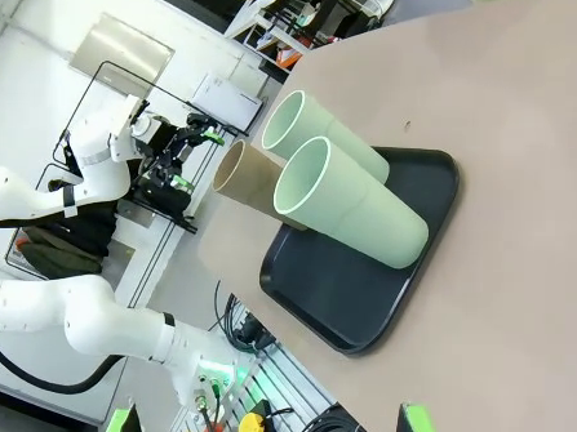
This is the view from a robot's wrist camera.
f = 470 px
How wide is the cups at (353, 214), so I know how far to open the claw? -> Measured across, the cups at (353, 214) comes to 7.8cm.
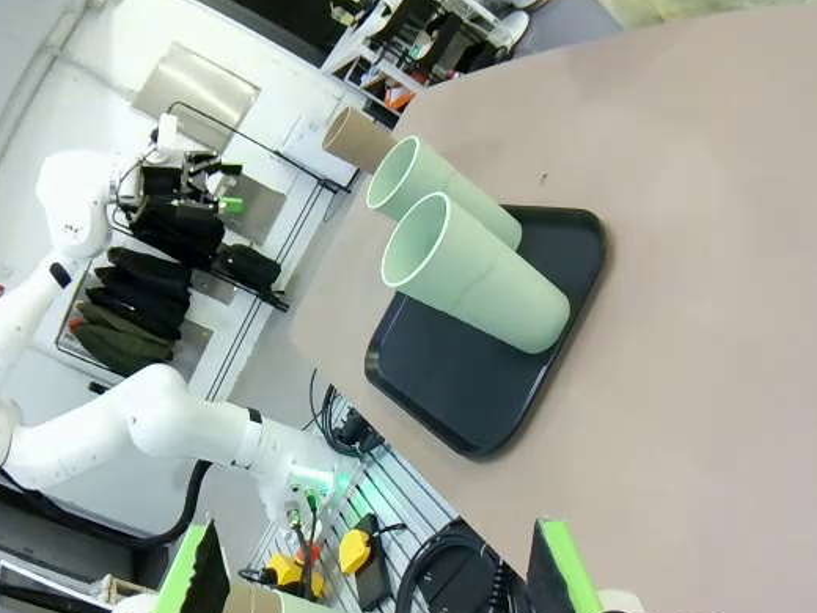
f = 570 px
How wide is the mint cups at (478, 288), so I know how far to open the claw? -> Measured across, the mint cups at (478, 288) comes to 7.6cm.
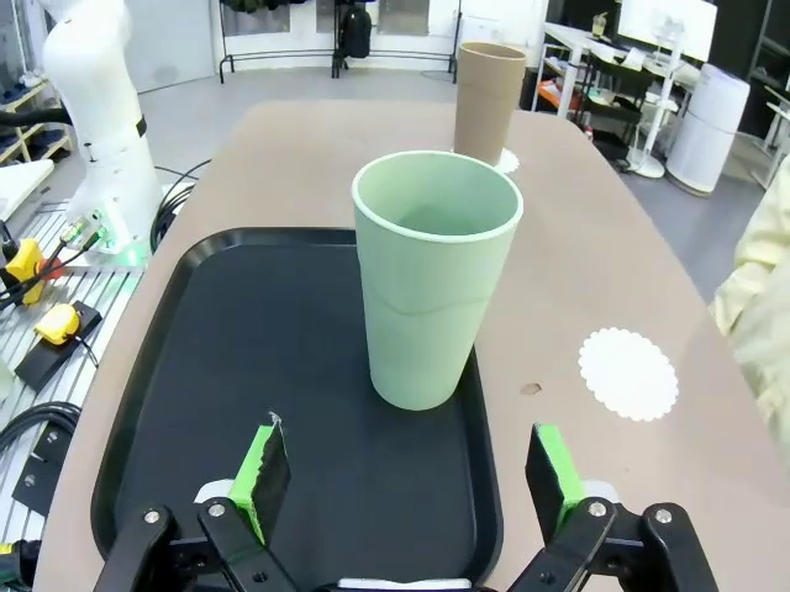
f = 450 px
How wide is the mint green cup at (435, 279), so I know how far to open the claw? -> Measured across, the mint green cup at (435, 279) comes to 7.4cm.
